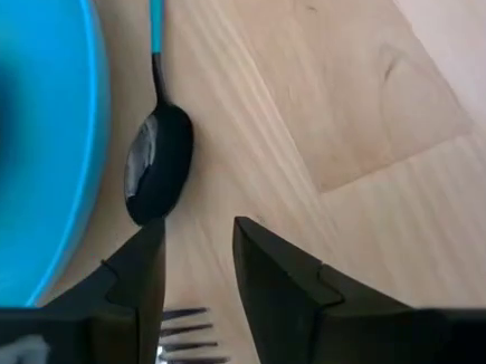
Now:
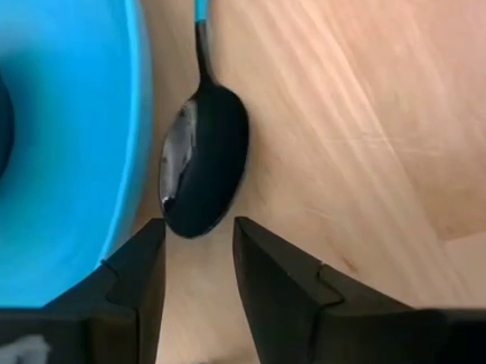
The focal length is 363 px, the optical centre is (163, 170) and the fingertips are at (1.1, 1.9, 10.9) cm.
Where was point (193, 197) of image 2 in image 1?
[151, 193]
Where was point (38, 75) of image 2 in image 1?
[17, 81]
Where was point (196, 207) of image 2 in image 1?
[152, 201]
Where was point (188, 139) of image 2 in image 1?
[147, 148]
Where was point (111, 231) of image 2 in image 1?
[71, 217]
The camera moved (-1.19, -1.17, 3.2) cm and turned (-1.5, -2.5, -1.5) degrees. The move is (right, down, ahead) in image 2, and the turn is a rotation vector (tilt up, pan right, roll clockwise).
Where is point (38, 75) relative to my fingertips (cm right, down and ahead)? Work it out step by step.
Same point in image 1: (17, 81)
Lens distortion: small
Corrected for the turn = (17, 81) rotated by (1.5, 2.5, 1.5) degrees = (37, 69)
Parallax in y = 69 − 75 = -6 px, too small to triangulate
Estimated depth ≈ 18.2 cm
Right of the camera = (x − centre x) × depth / focal length = (38 − 163) × 18.2 / 363 = -6.3 cm
Down from the camera = (y − centre y) × depth / focal length = (75 − 170) × 18.2 / 363 = -4.8 cm
Offset = (right, down, depth) − fingertips = (-6.3, -4.8, 18.2) − (1.1, 1.9, 10.9) = (-7.4, -6.7, 7.3) cm
Would the fingertips close on that exact spot? no
